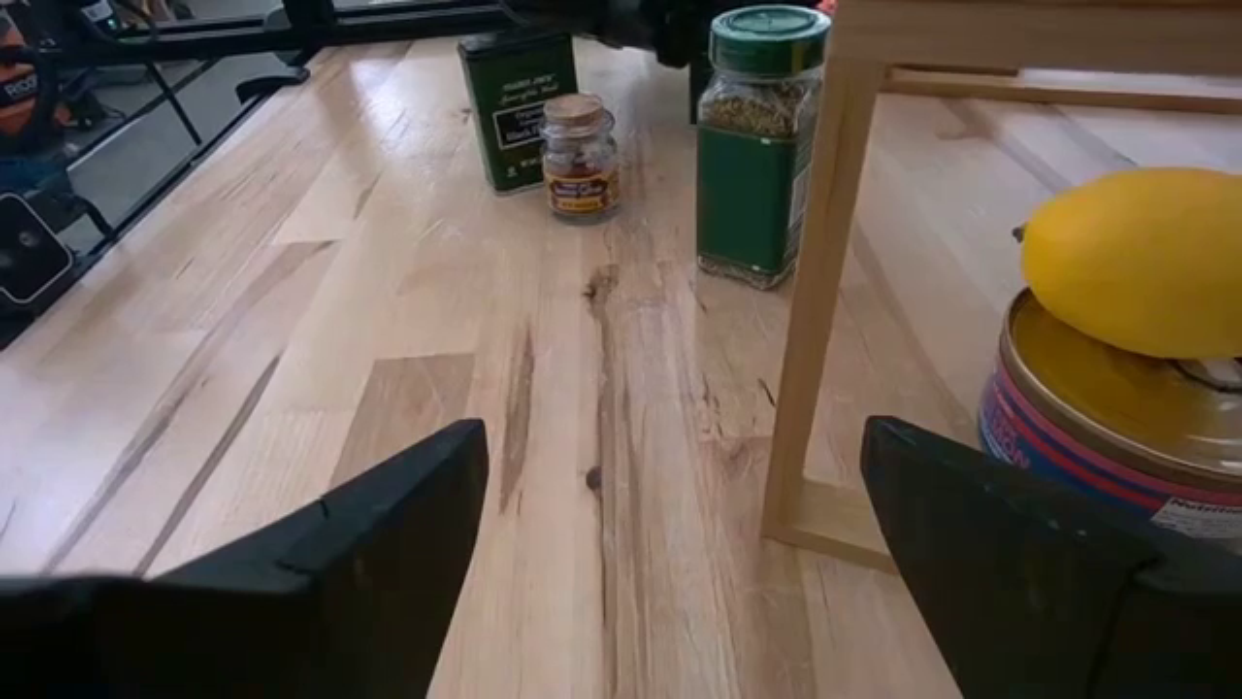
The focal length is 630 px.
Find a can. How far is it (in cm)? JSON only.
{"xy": [1114, 420], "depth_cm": 16.5}
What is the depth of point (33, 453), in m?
0.243
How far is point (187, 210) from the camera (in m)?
0.389
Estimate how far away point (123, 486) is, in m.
0.228
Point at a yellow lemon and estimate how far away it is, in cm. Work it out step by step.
Pixel: (1132, 243)
Endpoints: (1132, 171), (1132, 350)
Span in the image = 350 - 171 = 179 px
True span ≈ 5.0 cm
Depth = focal length × true span / span in the image = 630 × 5.0 / 179 = 17.6 cm
